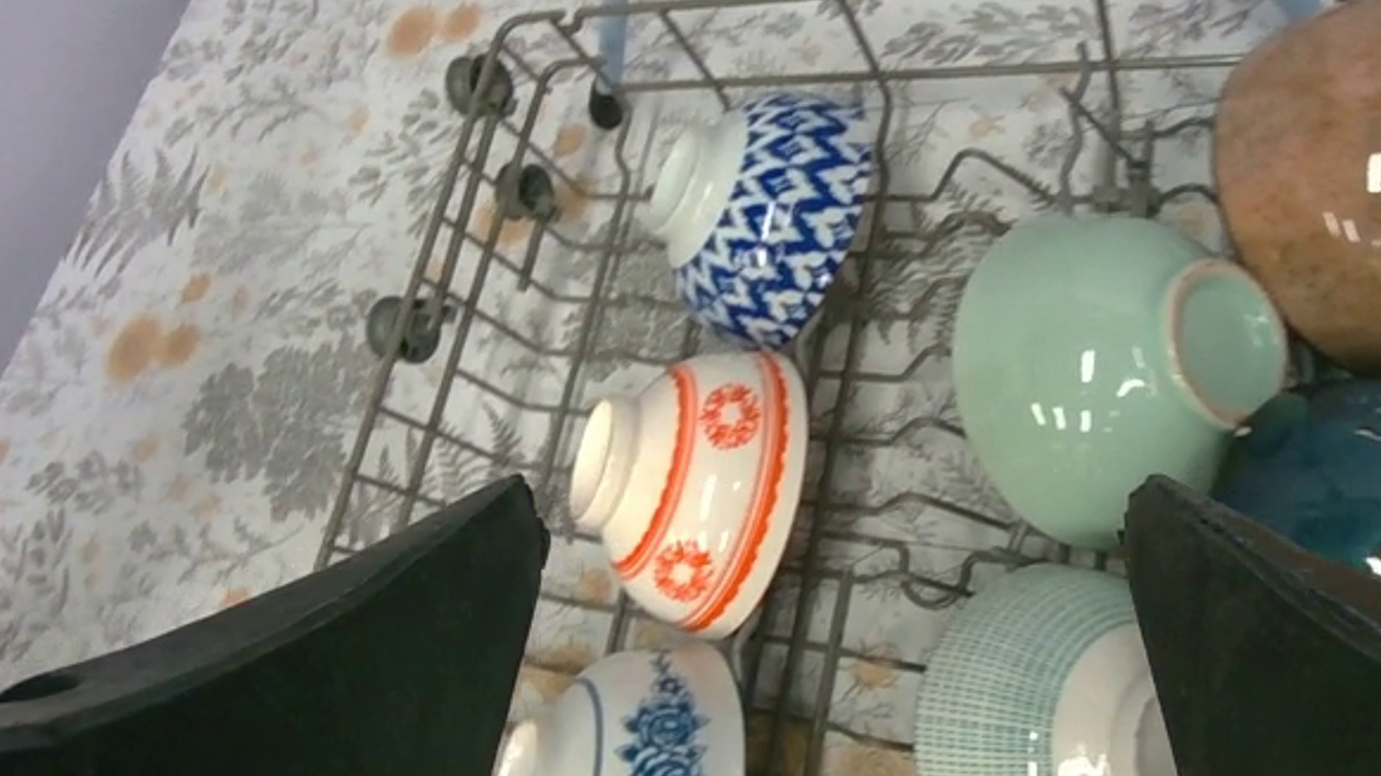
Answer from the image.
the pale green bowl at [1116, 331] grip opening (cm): 9.6
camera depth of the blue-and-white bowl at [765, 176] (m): 0.385
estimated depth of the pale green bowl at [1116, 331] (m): 0.310
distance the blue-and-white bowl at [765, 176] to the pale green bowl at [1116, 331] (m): 0.147
